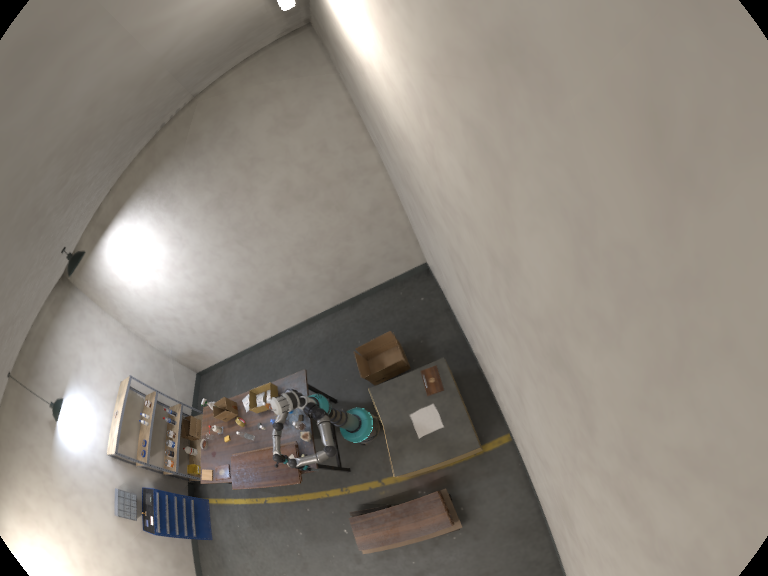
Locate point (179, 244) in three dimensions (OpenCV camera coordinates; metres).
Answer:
(-2.414, -0.514, 2.603)

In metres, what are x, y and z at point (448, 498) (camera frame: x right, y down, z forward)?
(0.570, 1.861, 1.894)

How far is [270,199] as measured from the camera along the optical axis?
2.61 metres

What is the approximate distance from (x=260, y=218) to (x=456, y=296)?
216.7 cm

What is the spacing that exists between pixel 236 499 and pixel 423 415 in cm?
298.9

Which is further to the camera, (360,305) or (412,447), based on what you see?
(360,305)

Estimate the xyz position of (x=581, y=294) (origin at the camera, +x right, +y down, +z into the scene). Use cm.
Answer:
(29.0, 1.0, 33.3)

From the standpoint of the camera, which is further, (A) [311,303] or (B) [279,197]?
(A) [311,303]

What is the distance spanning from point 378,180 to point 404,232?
784 millimetres

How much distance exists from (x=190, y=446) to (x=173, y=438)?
1.887ft

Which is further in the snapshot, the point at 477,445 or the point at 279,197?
the point at 279,197

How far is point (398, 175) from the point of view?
6.390 feet

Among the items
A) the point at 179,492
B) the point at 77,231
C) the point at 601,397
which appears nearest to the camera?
the point at 601,397

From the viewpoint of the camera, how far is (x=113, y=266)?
2.42 m

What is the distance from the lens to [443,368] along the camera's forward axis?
243.2 centimetres

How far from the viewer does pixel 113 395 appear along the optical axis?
2.42m

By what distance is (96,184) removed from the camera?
1.22 m

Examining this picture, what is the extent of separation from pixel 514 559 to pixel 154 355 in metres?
5.71

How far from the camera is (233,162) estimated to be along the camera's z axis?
2216 millimetres

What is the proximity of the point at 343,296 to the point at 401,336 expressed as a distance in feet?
3.44

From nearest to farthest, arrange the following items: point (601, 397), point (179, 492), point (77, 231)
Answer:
point (601, 397), point (77, 231), point (179, 492)

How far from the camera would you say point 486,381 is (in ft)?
8.15

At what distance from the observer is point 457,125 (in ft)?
1.57
